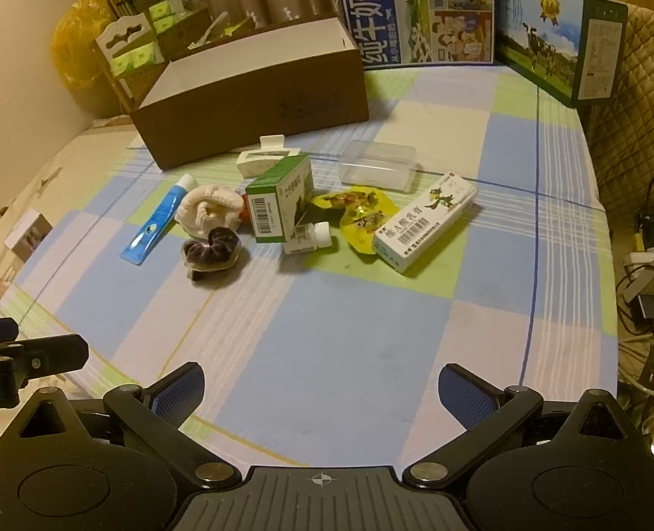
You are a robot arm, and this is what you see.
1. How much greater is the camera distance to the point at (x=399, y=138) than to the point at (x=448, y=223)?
That's about 127 mm.
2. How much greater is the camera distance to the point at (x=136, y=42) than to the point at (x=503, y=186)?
That's about 869 mm.
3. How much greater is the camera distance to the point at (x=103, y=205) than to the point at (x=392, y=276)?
That's about 177 mm.
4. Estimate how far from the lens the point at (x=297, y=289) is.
Its depth is about 343 mm.
